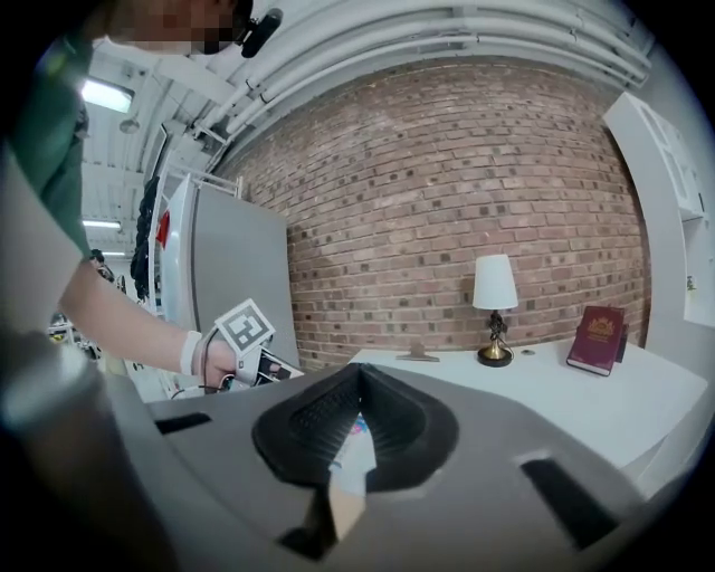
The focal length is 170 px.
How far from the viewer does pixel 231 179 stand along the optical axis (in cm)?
128.4

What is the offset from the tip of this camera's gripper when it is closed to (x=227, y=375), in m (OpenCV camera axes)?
(-0.186, 0.084, 0.081)

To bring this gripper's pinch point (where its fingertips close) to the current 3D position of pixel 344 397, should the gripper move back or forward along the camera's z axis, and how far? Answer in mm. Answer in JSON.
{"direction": "back", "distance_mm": 20}

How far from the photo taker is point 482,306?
18.91 inches

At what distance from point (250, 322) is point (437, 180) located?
0.832 metres

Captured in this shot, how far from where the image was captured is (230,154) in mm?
1330

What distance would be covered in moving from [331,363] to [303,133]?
1524 millimetres

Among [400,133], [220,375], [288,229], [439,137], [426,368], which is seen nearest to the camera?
[220,375]

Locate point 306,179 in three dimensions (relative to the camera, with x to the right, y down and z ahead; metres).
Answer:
(-0.328, -0.625, 0.911)

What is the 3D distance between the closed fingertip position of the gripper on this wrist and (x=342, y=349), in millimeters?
814

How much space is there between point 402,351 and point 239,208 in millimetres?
969

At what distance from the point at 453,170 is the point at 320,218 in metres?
0.702

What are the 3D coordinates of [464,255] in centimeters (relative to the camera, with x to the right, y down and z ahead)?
(42.6, -10.9, 62.5)

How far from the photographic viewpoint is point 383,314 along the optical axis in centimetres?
76.6

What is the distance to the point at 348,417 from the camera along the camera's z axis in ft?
0.293

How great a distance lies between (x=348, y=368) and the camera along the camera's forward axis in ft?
0.328

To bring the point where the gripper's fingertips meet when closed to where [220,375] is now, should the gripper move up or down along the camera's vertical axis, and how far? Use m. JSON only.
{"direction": "down", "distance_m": 0.084}

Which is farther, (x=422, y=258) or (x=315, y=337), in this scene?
(x=315, y=337)

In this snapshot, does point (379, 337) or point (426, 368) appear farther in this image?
point (379, 337)

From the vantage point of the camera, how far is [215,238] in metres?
0.509

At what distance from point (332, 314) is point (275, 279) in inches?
13.47

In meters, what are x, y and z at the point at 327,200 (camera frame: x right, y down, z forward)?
(-0.177, -0.442, 0.857)

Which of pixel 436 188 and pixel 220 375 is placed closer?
pixel 220 375

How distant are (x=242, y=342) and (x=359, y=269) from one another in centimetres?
64.0

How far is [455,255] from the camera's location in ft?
2.097

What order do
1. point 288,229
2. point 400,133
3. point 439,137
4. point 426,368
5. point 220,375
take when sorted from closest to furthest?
point 220,375, point 426,368, point 439,137, point 400,133, point 288,229

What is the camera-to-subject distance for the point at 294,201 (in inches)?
37.41
